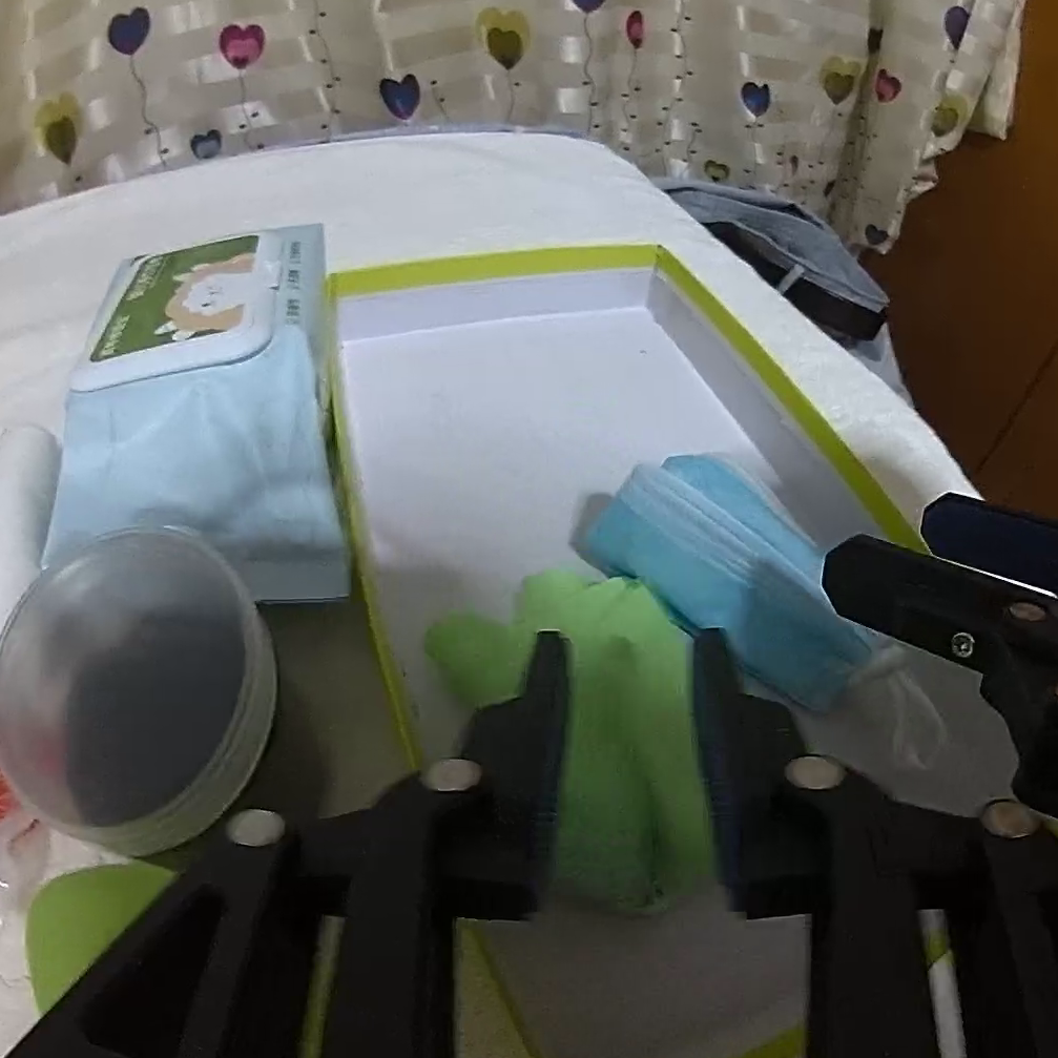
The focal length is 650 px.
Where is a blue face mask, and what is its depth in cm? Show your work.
Position in the image: (699, 530)
Edges: (623, 486), (868, 659)
Size in pixels = sqrt((868 - 623)^2 + (659 - 486)^2) = 300 px
Actual size ≈ 8.3 cm
Depth = focal length * actual size / size in pixels = 650 * 8.3 / 300 = 18.0 cm
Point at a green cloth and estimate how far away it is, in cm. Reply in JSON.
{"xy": [635, 837], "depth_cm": 13.4}
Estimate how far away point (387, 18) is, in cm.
46.3
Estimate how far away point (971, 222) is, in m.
0.823
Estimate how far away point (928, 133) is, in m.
0.745
